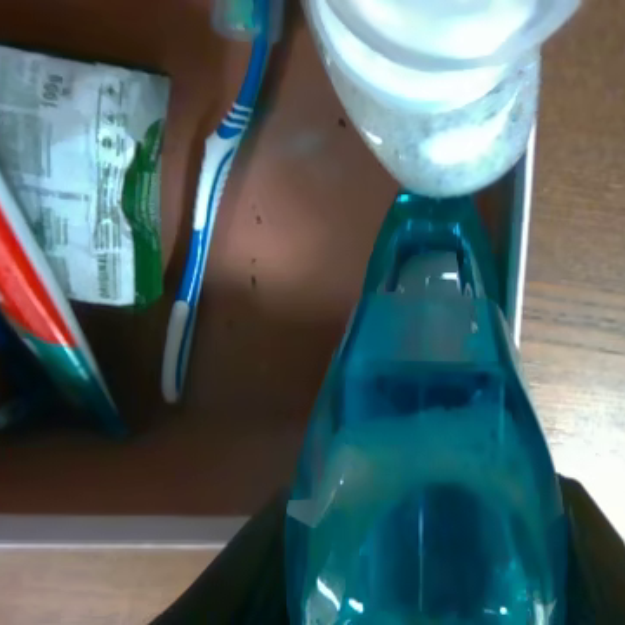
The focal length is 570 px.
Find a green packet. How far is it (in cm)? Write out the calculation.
Location: (75, 110)
Edge pixels: (69, 295), (77, 61)
Size in pixels = sqrt((77 - 69)^2 + (295 - 61)^2) = 234 px
Actual size ≈ 8.3 cm
Distance from the camera = focal length * actual size / size in pixels = 570 * 8.3 / 234 = 20.2 cm
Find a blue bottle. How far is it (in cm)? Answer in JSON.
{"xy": [426, 523], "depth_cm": 6.0}
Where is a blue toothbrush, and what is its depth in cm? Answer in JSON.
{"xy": [221, 144], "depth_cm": 21.4}
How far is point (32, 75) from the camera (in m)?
0.184
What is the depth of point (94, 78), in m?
0.184
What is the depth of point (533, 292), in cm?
24.8
